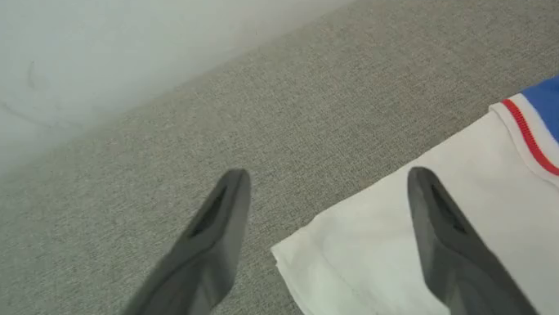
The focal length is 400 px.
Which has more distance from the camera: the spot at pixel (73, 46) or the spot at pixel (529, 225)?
The spot at pixel (73, 46) is further.
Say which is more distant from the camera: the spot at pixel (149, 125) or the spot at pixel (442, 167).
The spot at pixel (149, 125) is farther.
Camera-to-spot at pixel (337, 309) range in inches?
6.4 in or so.
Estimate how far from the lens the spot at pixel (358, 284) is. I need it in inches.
It's 6.4 in away.
